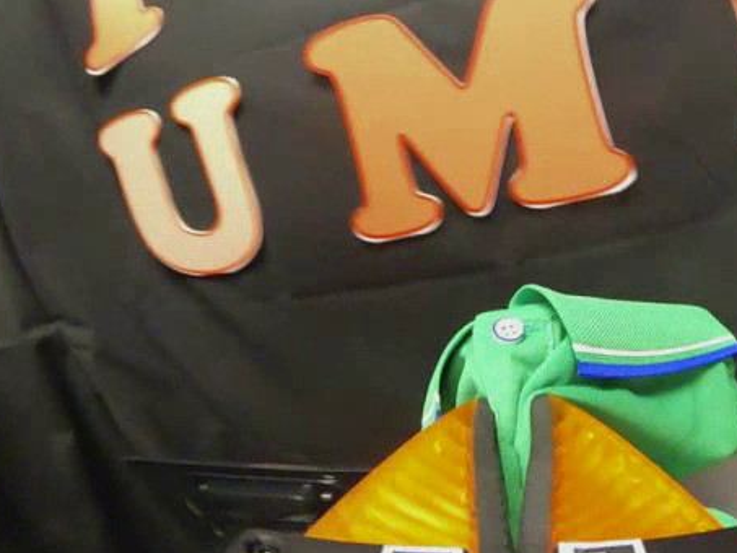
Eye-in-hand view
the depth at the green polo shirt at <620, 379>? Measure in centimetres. 13 centimeters
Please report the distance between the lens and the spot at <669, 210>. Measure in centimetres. 57 centimeters
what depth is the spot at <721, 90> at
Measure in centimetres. 48 centimeters
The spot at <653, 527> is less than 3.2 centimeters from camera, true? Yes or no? no
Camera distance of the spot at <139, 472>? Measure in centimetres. 58 centimeters
